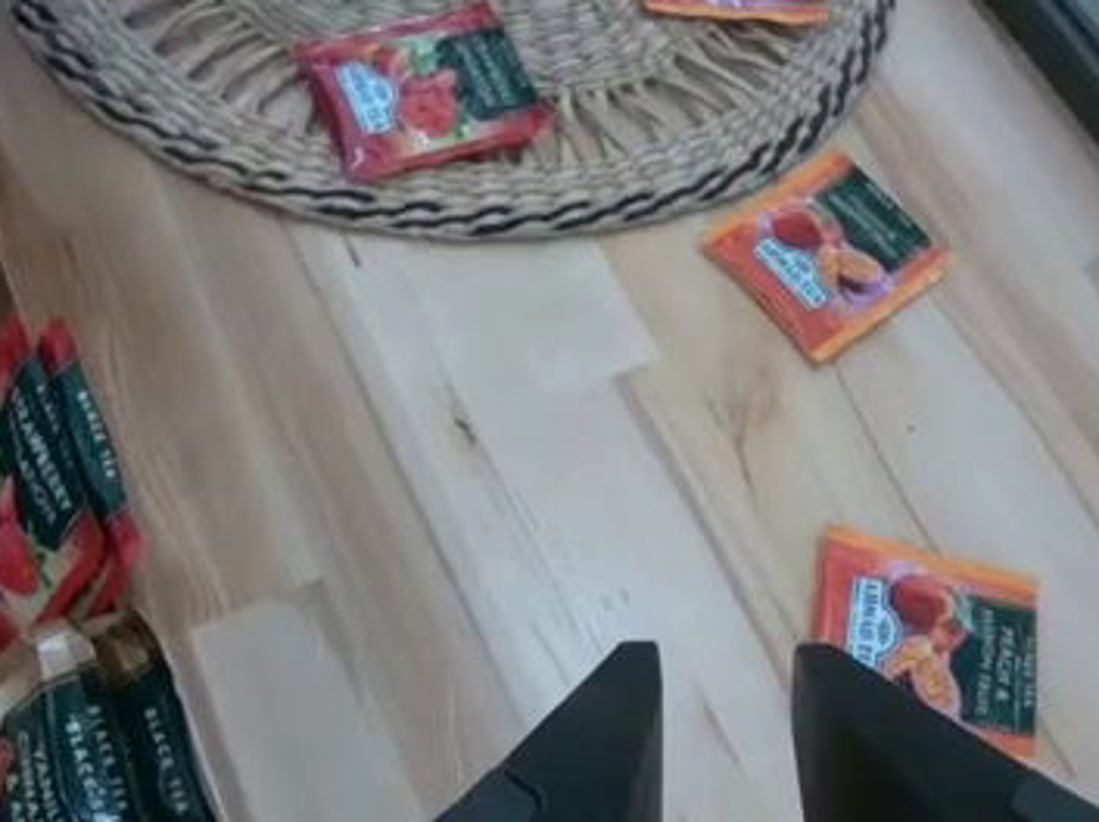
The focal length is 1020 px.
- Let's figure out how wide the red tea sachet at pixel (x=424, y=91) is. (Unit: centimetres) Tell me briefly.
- About 7.3 centimetres, judging by the image.
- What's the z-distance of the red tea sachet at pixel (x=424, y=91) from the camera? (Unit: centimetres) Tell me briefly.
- It's roughly 36.0 centimetres from the lens.
